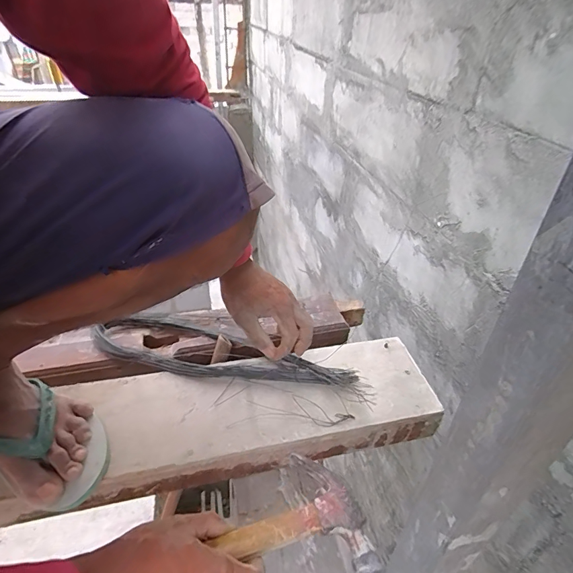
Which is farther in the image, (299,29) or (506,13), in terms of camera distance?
(299,29)

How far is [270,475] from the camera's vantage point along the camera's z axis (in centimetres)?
54.1

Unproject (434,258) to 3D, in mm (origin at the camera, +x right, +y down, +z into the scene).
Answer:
(287, -54, 754)

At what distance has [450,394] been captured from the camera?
751 millimetres

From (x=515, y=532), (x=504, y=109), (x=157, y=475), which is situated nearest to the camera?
(x=157, y=475)

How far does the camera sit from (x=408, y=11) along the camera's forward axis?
0.717m

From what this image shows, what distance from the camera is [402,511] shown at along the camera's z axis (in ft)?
3.470

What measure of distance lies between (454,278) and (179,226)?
563mm

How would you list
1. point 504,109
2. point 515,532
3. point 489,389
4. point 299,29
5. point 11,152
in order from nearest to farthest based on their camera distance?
point 489,389 < point 11,152 < point 504,109 < point 515,532 < point 299,29

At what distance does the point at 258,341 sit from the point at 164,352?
0.736 feet

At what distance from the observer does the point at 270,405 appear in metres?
0.539

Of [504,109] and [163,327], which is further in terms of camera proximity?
[163,327]

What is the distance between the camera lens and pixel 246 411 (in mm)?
538

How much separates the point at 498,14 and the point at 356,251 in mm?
665

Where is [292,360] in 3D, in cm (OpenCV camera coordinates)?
(1.0, 11.2, 58.7)

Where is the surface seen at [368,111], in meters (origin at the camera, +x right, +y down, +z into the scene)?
(0.204, -0.432, 0.958)

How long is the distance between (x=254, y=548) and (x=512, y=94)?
0.628 metres

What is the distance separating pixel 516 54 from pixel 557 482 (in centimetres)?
57.1

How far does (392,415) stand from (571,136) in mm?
403

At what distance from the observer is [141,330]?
0.691 metres

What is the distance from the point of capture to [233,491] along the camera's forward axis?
52.8cm

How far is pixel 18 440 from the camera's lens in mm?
434

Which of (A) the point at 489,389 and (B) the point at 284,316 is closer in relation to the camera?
(A) the point at 489,389
